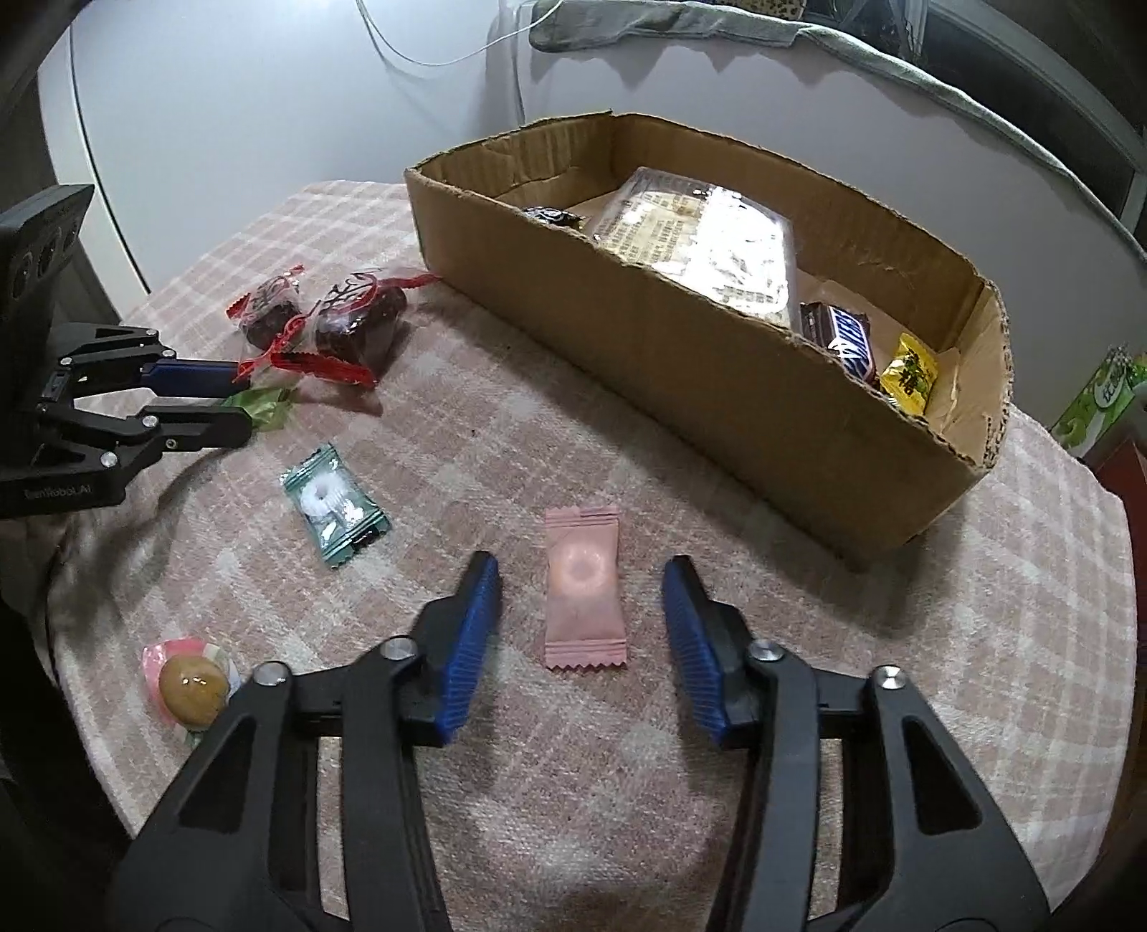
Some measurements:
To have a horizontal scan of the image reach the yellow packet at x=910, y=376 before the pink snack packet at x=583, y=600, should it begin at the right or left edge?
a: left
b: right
b
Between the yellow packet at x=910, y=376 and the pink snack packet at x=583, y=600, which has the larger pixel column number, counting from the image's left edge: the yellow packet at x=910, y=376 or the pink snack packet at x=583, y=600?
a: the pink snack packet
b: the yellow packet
b
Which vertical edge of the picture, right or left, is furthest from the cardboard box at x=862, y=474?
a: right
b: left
b
